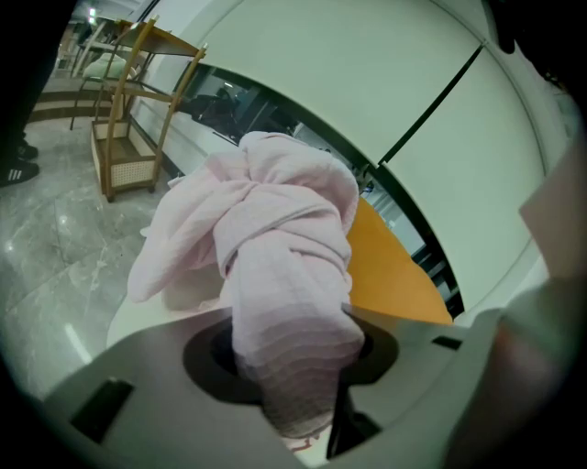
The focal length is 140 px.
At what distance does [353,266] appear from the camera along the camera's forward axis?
0.851ft

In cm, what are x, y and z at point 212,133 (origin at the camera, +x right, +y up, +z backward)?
(-39.6, 49.8, -53.1)

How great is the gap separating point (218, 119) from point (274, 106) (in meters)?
0.419

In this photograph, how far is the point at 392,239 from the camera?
279 millimetres

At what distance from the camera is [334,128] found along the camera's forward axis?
545 mm

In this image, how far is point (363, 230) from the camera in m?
0.289

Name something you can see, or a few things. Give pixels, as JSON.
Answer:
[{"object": "bunched pink cloth", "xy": [275, 228]}]

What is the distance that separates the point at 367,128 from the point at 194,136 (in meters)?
0.844

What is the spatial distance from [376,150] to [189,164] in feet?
3.120

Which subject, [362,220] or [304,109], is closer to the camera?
[362,220]

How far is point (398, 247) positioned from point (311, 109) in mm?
702

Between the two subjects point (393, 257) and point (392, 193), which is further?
point (392, 193)

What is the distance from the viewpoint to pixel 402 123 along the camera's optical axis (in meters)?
0.447

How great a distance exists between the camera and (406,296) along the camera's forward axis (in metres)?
0.225

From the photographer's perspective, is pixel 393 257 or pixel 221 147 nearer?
pixel 393 257

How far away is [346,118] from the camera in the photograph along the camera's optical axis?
512mm

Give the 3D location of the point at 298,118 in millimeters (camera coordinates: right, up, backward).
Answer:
(35, 761, -749)

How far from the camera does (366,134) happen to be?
51.8cm
